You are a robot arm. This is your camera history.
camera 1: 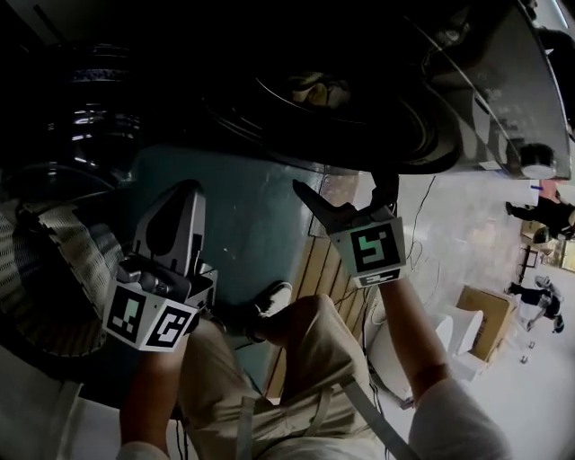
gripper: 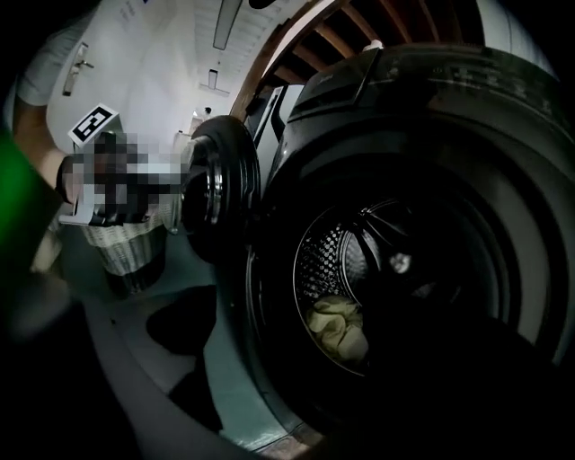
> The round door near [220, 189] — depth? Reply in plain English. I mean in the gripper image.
Approximately 295 mm.
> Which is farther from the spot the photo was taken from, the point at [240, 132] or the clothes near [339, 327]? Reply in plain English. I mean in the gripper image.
the point at [240, 132]
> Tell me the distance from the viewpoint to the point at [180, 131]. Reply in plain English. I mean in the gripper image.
It's roughly 2755 mm from the lens.
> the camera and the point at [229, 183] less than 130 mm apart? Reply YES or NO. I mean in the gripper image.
NO
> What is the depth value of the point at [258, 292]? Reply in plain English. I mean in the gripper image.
Looks like 318 mm.
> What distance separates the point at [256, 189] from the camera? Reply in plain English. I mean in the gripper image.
293 mm, roughly.
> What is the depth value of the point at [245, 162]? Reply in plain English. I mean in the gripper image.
Approximately 283 mm.
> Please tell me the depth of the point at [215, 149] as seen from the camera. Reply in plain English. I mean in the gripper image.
Close to 297 mm.
